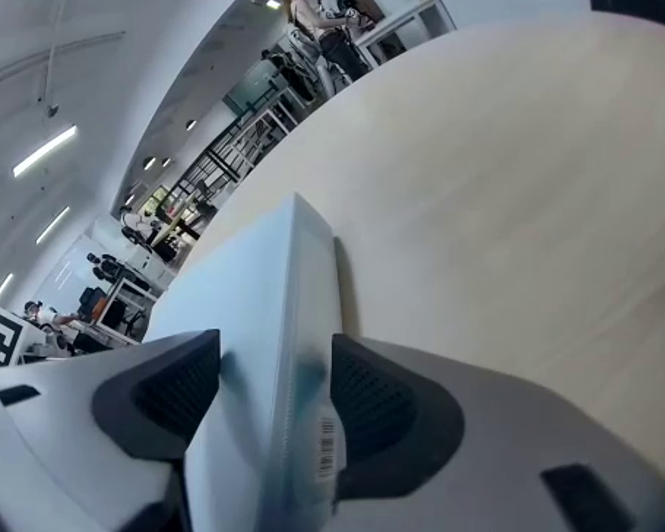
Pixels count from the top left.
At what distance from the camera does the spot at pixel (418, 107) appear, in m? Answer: 0.274 metres
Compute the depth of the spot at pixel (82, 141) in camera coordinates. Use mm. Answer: 2329 millimetres
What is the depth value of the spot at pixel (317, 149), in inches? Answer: 16.0 inches
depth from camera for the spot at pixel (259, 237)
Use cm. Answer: 13.7 centimetres
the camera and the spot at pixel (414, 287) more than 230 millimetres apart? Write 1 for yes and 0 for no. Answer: 0
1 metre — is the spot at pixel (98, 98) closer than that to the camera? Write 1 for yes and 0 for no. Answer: 0
